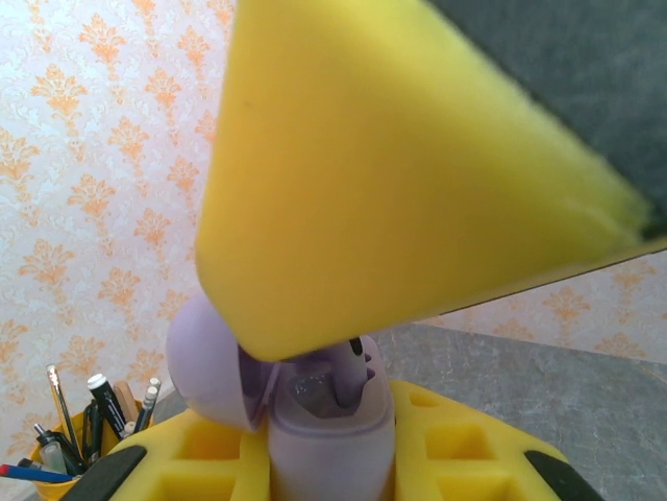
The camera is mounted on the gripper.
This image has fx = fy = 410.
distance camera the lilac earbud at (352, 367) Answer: About 68 millimeters from the camera.
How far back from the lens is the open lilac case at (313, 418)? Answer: 64 millimeters.
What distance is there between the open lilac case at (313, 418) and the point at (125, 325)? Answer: About 569 millimeters apart.
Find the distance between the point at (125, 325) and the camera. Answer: Estimated at 556 millimeters.
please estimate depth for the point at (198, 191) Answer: It's 646 millimeters away.
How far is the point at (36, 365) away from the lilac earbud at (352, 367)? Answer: 537 millimeters or so.
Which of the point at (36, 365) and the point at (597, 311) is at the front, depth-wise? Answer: The closer one is the point at (36, 365).
